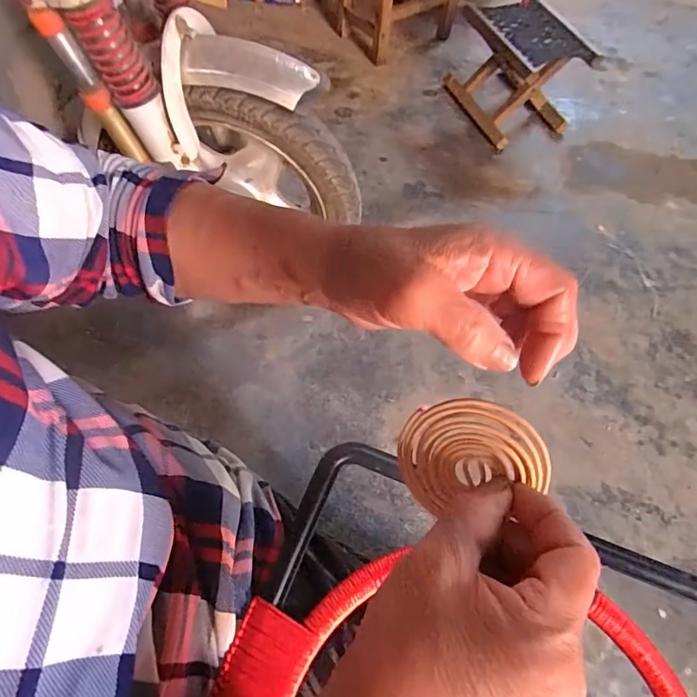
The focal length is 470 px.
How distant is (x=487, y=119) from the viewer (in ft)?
3.999

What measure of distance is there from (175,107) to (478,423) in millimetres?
536

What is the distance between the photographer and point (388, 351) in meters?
0.901

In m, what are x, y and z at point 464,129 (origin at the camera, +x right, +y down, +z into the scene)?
(0.283, -0.531, 1.173)

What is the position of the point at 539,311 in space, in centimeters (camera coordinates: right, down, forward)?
(9.3, -1.8, 23.2)

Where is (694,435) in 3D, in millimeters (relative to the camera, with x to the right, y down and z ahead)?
(629, 160, 863)

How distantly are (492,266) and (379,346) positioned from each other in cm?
68.4

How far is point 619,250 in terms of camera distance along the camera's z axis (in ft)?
3.475

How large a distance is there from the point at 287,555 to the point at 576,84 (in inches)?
59.37

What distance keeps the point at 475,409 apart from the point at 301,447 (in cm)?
60.8

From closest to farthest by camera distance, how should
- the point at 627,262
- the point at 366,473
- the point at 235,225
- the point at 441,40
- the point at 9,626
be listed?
the point at 9,626, the point at 235,225, the point at 366,473, the point at 627,262, the point at 441,40

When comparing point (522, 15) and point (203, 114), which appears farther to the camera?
point (522, 15)

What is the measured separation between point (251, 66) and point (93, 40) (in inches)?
6.74

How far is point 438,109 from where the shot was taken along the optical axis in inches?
49.66

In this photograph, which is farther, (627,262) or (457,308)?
(627,262)

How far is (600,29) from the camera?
158.4 centimetres

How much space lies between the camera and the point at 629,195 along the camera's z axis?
1164mm

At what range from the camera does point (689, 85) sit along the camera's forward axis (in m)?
1.397

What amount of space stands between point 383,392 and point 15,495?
0.683 m

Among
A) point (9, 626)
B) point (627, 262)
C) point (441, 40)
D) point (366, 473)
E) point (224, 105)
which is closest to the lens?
point (9, 626)

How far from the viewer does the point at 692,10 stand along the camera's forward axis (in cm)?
155.5

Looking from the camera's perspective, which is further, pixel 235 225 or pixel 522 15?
pixel 522 15

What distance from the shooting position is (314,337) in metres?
0.911
